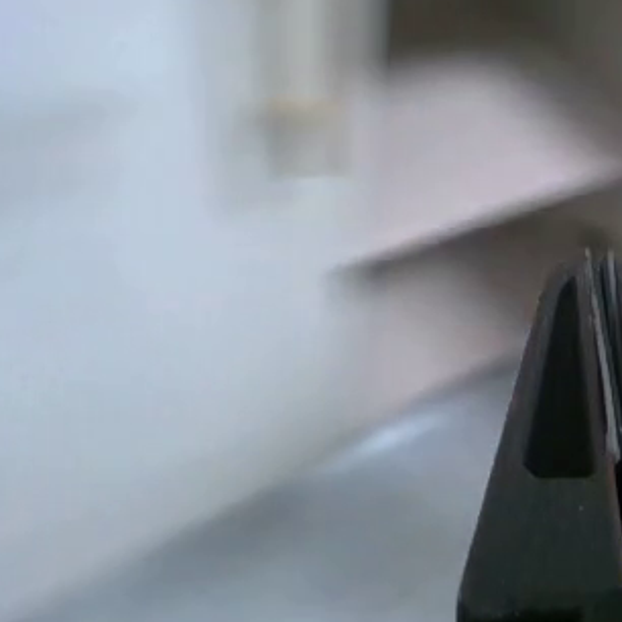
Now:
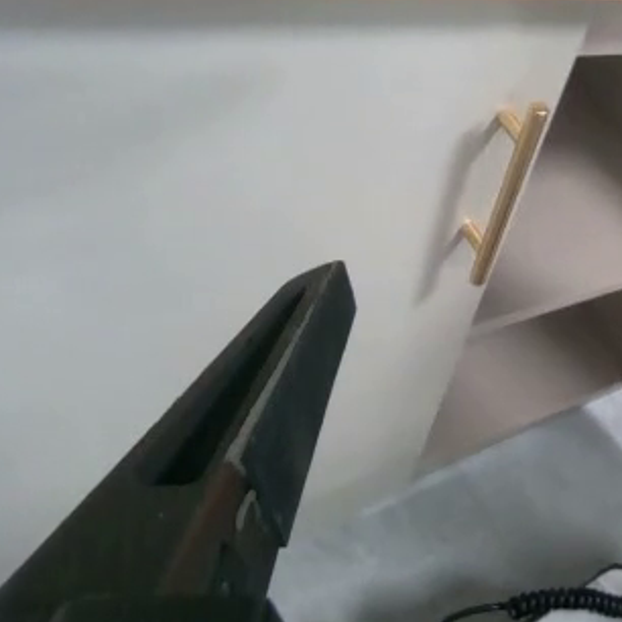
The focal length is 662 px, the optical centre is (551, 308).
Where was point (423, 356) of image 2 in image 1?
[291, 289]
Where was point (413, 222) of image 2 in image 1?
[185, 95]
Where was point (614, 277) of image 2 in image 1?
[534, 189]
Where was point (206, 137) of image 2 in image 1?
out of view
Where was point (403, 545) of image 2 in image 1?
[352, 516]
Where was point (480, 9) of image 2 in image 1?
out of view
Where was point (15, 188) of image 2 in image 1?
out of view
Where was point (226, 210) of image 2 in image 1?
out of view
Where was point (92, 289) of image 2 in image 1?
out of view
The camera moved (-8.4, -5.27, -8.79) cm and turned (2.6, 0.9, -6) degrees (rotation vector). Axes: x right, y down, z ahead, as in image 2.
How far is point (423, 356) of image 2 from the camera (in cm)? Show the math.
Same point in image 1: (291, 289)
Lens distortion: small
With the camera's turn undone = (291, 289) rotated by (-2.6, -0.9, 6) degrees = (281, 291)
Disparity in x = 281 − 423 = -142 px
Pixels from centre = 281 − 551 = -270 px
Depth = (focal length × move right − pixels from centre × move ahead) / disparity = (662 × (-8.4) − (-270) × (-8.79)) / (-142) = (-5560.8 − 2373.3) / (-142) = -7934.1 / (-142) = 55.9 cm
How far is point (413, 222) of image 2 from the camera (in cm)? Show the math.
Same point in image 1: (185, 95)
Lens distortion: small
With the camera's turn undone = (185, 95) rotated by (-2.6, -0.9, 6) degrees = (200, 89)
Disparity in x = 200 − 413 = -213 px
Pixels from centre = 200 − 551 = -351 px
Depth = (focal length × move right − pixels from centre × move ahead) / disparity = (662 × (-8.4) − (-351) × (-8.79)) / (-213) = (-5560.8 − 3085.29) / (-213) = -8646.09 / (-213) = 40.6 cm
